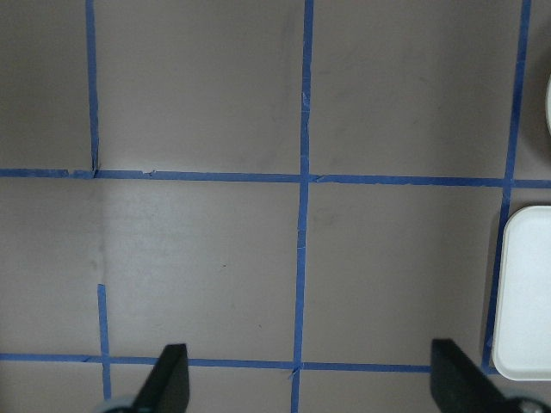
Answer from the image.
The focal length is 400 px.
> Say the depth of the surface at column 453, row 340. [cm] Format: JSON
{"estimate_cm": 50.0}
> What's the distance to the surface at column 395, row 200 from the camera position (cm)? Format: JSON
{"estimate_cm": 47.3}
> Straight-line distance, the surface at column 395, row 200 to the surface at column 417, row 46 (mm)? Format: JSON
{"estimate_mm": 174}
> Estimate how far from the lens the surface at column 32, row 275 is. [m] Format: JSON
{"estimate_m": 0.496}
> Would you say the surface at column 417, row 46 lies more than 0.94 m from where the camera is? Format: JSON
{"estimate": false}
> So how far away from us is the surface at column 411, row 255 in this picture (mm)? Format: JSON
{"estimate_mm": 484}
